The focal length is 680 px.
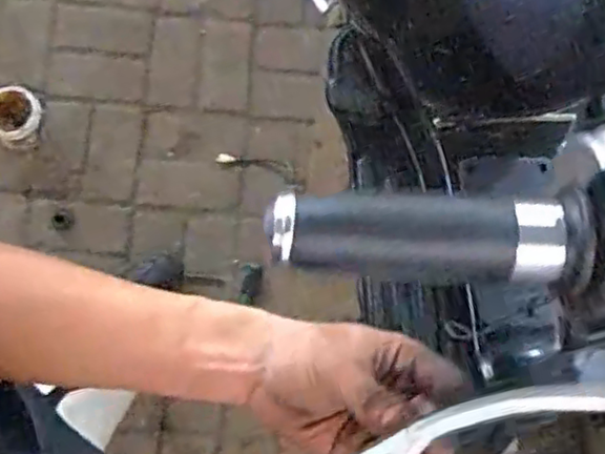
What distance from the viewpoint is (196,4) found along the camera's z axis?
144.6 cm

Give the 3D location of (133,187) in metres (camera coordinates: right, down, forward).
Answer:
(-0.342, -0.079, 1.372)

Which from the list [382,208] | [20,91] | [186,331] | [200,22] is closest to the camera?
[382,208]

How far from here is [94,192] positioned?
1.371 m

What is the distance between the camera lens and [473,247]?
0.269 m

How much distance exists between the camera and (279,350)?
341 mm

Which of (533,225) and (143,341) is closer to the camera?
(533,225)

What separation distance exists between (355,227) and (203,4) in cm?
129.4

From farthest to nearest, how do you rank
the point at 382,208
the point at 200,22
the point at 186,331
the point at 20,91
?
the point at 200,22, the point at 20,91, the point at 186,331, the point at 382,208

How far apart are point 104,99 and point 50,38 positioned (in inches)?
7.09

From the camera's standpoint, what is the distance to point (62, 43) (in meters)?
1.412

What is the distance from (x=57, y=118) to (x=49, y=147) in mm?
62

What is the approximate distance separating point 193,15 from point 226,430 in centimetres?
84.8

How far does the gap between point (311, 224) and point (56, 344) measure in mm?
184

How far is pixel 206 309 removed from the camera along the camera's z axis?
363 mm

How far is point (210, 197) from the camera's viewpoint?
1.358 metres

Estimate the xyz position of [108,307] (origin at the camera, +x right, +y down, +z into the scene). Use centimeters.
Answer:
(-10.6, 4.4, 36.8)

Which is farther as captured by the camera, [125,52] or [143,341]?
[125,52]

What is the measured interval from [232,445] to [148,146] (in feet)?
1.997

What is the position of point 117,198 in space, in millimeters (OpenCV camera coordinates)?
(-374, -58, 1363)

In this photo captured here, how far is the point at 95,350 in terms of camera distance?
36.7 cm

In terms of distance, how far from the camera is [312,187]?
53.50 inches

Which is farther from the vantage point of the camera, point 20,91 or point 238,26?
point 238,26
